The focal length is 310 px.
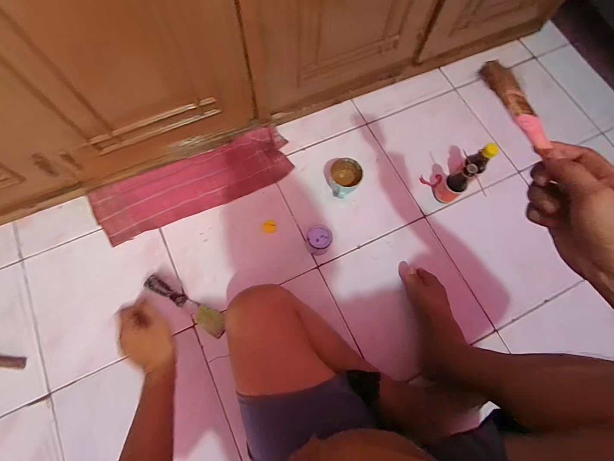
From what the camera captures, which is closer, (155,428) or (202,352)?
(155,428)

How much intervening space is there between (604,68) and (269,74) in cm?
102.6

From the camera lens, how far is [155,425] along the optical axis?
0.44m

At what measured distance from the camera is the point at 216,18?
528mm

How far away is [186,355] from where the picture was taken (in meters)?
0.66

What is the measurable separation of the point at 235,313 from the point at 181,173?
1.447 ft

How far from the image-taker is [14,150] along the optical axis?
609 millimetres

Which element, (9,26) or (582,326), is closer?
(9,26)

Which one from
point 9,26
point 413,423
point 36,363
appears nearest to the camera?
point 9,26

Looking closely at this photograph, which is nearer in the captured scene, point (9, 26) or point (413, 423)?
point (9, 26)

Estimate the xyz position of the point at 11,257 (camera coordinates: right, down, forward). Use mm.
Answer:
(-690, 63, 715)

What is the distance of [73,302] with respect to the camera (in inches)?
26.87

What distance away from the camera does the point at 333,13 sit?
64.4cm

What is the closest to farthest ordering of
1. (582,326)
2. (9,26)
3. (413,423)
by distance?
1. (9,26)
2. (413,423)
3. (582,326)

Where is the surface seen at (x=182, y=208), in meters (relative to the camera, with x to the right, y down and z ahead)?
(-0.308, -0.054, 0.758)

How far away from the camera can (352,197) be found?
0.77 meters

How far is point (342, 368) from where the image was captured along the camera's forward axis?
539 mm

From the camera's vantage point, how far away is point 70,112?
22.30 inches

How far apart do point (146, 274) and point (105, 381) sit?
0.24 m

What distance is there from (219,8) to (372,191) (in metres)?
0.49

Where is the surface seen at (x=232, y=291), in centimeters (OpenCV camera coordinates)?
(-16.9, 13.8, 69.4)

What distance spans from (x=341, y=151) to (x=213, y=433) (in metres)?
0.71

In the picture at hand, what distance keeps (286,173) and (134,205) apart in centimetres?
38.2
